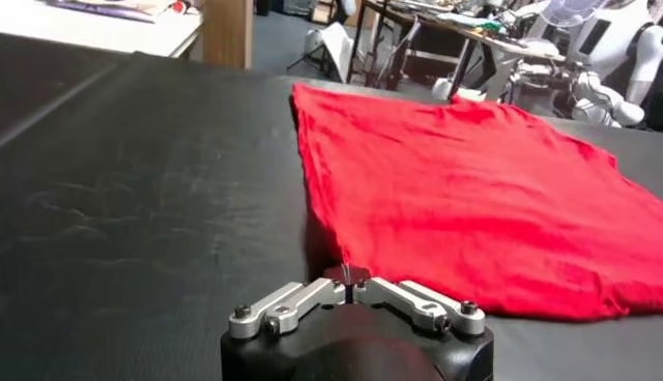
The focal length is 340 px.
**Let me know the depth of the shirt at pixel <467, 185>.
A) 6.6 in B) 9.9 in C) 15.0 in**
C

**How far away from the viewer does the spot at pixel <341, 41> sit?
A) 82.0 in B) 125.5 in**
B

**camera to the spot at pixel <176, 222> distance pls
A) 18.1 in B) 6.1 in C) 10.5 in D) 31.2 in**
C

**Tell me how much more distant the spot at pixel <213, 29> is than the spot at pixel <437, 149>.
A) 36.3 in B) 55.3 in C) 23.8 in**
C

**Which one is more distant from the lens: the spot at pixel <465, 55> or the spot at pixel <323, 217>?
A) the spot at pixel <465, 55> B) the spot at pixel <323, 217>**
A

